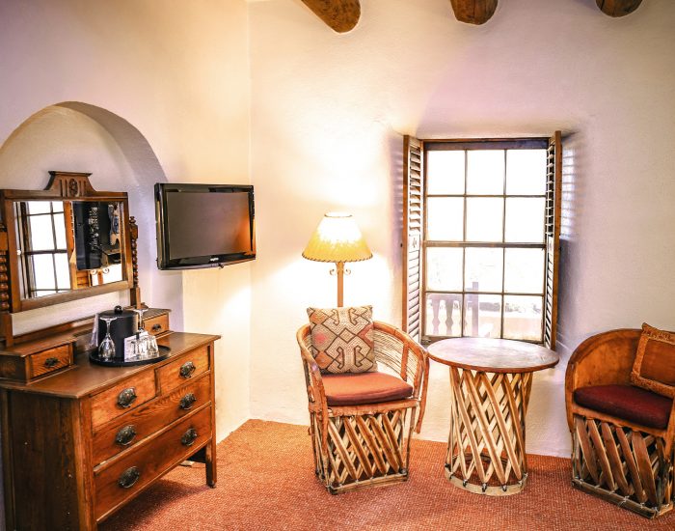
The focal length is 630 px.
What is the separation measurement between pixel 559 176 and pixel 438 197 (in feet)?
2.84

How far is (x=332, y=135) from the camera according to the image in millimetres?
4348

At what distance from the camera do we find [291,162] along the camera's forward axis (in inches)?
175

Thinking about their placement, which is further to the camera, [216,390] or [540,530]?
[216,390]

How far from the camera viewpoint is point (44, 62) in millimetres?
2678

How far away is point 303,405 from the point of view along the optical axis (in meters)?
4.59

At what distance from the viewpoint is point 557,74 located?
3.91 m

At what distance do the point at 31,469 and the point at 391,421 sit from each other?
1.84 m

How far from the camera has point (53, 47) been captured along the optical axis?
272 cm

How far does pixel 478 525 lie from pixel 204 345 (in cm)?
168

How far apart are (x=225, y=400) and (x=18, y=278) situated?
1.94 m

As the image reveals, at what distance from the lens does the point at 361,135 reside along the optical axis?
429cm

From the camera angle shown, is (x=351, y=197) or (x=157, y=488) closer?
(x=157, y=488)

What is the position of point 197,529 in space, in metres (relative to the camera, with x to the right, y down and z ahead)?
(-0.69, 1.30, 3.12)

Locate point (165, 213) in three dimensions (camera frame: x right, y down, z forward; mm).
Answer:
(-923, -277, 3379)

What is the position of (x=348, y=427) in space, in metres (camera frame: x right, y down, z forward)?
(0.06, 0.89, 3.48)

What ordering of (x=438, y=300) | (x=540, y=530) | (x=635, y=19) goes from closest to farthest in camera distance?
(x=540, y=530)
(x=635, y=19)
(x=438, y=300)

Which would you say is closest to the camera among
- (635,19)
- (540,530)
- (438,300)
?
(540,530)

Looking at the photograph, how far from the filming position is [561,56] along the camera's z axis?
3.89 metres

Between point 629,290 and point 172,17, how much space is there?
3.16m

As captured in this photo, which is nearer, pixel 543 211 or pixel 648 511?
pixel 648 511

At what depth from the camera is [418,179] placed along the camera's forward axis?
4.23m

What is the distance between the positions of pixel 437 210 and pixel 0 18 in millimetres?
2850
